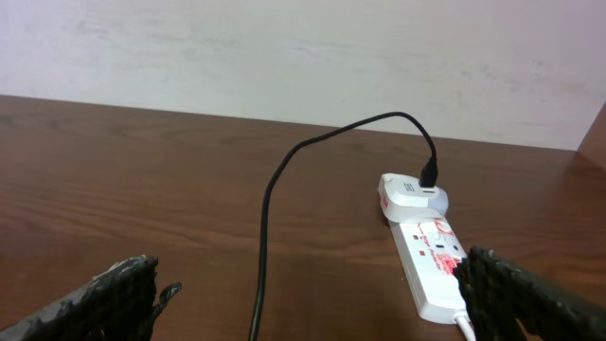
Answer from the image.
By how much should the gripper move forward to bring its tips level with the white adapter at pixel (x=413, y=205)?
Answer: 8.3 in
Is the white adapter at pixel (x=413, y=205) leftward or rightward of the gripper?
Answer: Right
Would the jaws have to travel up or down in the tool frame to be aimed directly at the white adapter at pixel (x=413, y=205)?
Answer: Down
